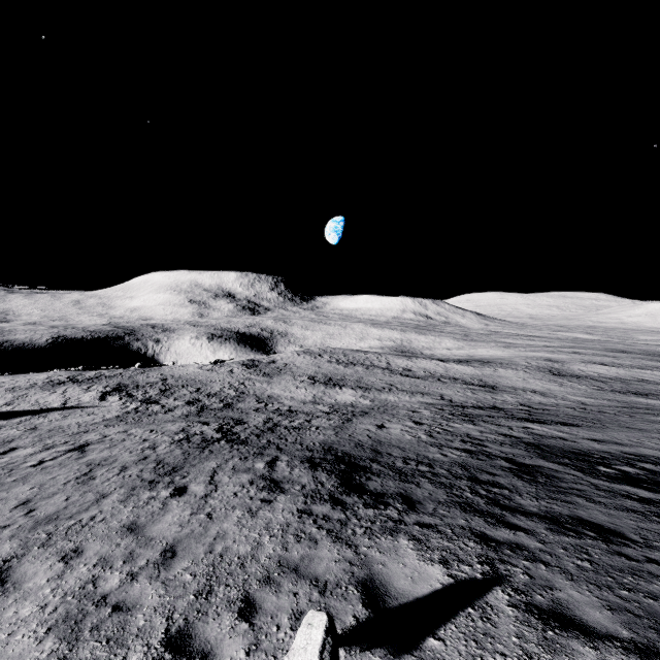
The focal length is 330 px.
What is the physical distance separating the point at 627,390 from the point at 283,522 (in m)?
54.0

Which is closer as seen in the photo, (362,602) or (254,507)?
(362,602)

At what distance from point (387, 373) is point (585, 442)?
116 feet

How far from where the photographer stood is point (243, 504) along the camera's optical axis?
8.73m

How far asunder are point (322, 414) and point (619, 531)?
19063mm

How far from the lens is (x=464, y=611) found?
15.8 ft

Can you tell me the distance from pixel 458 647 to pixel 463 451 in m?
11.0

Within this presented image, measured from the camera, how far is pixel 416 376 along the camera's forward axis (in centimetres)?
4953

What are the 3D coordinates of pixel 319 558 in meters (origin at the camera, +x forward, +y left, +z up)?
(6.35, 0.21, -4.40)

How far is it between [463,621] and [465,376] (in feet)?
165

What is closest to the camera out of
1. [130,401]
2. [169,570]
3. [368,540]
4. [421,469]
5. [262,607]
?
[262,607]

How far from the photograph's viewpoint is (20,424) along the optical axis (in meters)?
22.1

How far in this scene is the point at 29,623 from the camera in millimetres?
4820

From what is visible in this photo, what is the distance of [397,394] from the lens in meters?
36.1

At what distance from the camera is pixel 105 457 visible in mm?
13320

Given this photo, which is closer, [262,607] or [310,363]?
[262,607]

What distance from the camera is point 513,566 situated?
579 cm

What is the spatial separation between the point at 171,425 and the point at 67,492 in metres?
10.7

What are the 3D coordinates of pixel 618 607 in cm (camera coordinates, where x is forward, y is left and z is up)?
(475, -415, -400)

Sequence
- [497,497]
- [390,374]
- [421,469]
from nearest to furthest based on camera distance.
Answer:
1. [497,497]
2. [421,469]
3. [390,374]

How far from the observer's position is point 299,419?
22609 mm

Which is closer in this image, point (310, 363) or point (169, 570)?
point (169, 570)

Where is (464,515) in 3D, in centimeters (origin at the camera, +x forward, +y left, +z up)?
(802, -327, -450)
